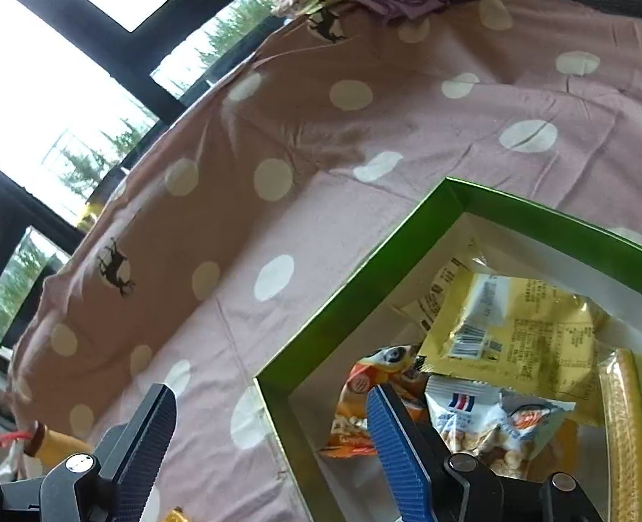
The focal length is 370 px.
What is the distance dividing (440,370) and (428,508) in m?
0.109

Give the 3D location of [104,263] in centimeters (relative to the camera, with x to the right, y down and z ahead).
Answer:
(-38.4, -0.1, 58.3)

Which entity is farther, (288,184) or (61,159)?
(61,159)

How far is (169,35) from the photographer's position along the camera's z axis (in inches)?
40.26

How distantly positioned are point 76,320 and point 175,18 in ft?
3.434

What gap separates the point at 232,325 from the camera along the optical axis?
1.498ft

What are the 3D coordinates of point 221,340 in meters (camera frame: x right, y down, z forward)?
(-0.126, 0.101, 0.453)

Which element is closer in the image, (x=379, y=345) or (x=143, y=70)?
(x=379, y=345)

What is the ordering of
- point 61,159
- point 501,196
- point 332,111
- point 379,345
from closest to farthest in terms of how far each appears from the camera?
point 501,196
point 379,345
point 332,111
point 61,159

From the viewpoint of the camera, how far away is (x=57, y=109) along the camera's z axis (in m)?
0.988

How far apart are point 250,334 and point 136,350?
0.324 metres

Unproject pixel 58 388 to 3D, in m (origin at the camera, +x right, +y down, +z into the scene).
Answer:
(-0.529, 0.252, 0.581)

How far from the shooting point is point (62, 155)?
105.8 cm

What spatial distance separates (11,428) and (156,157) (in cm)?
118.6

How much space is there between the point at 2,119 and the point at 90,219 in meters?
0.537

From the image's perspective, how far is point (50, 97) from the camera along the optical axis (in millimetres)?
955

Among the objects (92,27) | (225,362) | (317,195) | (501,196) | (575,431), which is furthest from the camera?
(92,27)

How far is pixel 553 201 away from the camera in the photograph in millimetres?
263

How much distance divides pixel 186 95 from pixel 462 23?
98.8cm

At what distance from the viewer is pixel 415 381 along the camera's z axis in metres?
0.203

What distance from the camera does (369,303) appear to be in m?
0.260

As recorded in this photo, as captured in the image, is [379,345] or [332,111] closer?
[379,345]

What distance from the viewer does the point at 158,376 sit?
501 millimetres
